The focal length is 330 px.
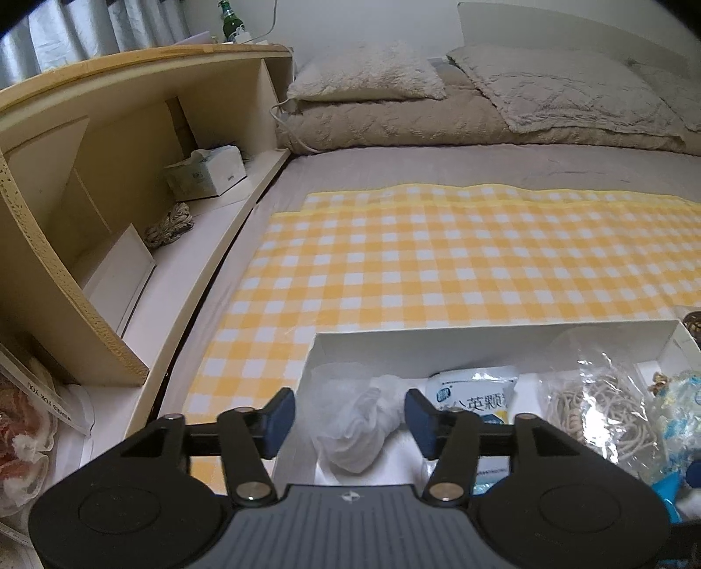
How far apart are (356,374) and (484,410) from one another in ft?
0.276

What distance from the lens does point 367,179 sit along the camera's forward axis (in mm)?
540

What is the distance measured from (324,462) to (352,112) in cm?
72.4

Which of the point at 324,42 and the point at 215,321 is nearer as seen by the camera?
the point at 215,321

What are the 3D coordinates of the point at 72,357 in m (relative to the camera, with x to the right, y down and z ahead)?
(-0.264, 0.037, 0.227)

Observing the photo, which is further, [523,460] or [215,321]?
[215,321]

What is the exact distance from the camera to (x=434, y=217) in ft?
1.354

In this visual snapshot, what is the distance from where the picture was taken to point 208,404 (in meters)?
0.246

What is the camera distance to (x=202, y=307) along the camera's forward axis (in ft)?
1.149

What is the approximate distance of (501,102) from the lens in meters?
0.595

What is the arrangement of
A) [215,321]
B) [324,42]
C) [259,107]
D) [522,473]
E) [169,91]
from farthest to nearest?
[324,42], [259,107], [169,91], [215,321], [522,473]

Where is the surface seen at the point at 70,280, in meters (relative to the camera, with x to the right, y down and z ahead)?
(-0.208, -0.029, 0.176)

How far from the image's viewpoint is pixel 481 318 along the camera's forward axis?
279 mm

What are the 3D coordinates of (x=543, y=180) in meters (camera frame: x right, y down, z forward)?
(0.346, -0.247, 0.471)

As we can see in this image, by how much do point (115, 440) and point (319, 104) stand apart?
2.530ft

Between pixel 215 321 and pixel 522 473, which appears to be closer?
pixel 522 473

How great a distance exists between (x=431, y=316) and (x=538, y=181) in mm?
397

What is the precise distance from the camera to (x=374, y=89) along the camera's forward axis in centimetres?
62.4

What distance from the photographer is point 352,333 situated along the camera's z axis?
0.218 metres

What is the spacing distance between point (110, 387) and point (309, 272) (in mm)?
249

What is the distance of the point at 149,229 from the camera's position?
1.469 feet

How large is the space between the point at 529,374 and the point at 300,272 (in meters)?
0.258

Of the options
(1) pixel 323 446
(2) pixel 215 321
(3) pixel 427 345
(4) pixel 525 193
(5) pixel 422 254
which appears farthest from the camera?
(4) pixel 525 193
